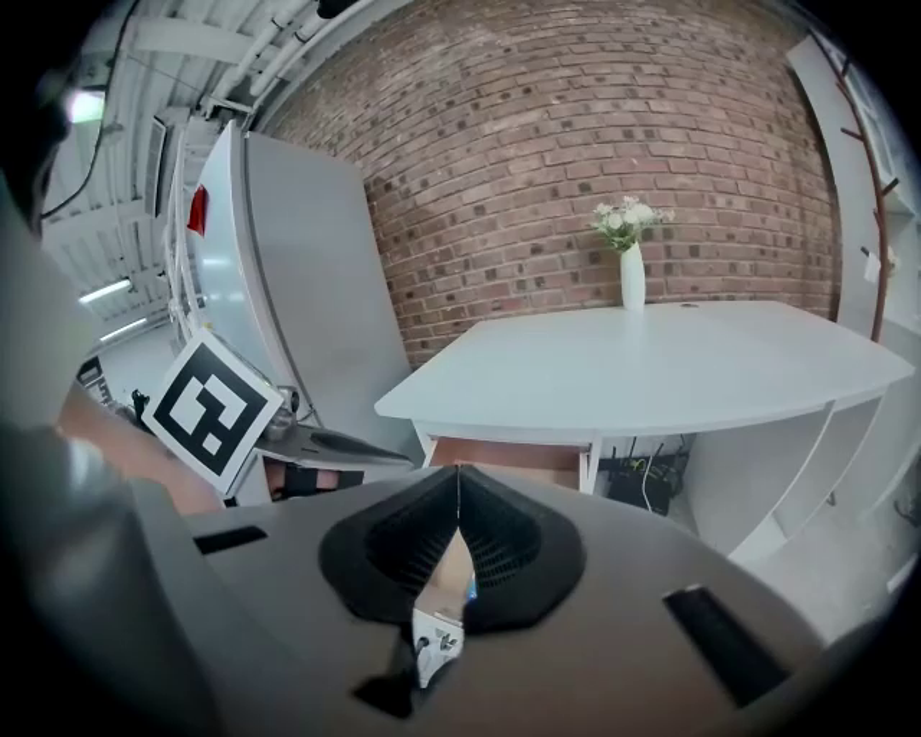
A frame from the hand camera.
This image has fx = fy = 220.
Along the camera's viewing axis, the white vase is 508 mm out.
